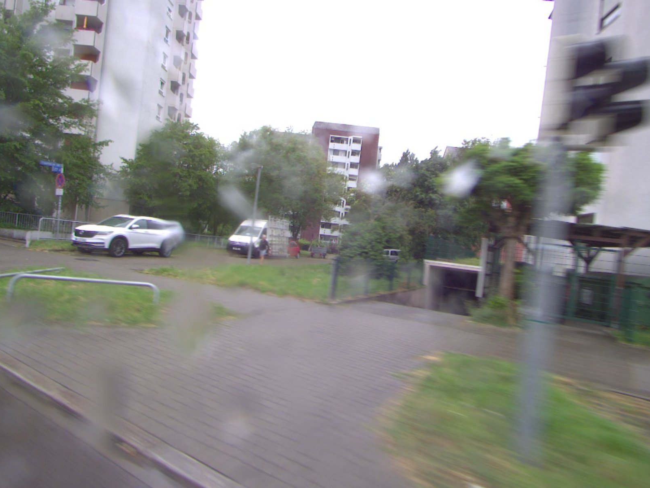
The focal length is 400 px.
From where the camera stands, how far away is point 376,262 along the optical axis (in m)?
18.3

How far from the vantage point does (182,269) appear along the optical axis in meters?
13.9

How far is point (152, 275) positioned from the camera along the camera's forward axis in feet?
40.0

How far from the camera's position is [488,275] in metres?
12.8

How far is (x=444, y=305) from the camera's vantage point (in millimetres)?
24259

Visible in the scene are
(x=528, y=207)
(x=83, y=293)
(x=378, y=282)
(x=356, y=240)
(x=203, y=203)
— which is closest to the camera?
(x=83, y=293)

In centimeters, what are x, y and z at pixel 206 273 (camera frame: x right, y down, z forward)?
(-383, 90, 1300)

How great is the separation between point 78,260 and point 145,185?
2403 centimetres

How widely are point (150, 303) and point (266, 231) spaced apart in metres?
21.2

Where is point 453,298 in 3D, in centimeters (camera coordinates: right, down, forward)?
(891, 366, 2758)

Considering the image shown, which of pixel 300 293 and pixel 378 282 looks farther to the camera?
pixel 378 282

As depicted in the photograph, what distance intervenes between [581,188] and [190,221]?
35770mm

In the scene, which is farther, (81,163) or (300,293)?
(81,163)

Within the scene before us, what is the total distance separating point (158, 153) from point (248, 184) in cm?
885

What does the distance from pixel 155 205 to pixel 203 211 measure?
6468 millimetres

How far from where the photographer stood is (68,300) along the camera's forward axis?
6.27 meters

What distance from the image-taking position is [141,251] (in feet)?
58.4

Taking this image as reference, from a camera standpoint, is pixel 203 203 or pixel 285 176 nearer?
pixel 285 176

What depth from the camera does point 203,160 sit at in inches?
1525

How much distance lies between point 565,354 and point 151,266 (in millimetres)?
13402

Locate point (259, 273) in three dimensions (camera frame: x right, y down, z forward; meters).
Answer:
(-2.48, 1.08, 15.22)

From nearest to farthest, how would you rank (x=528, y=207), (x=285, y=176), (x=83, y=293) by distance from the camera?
(x=83, y=293), (x=528, y=207), (x=285, y=176)

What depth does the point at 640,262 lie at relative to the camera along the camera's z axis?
1232 centimetres
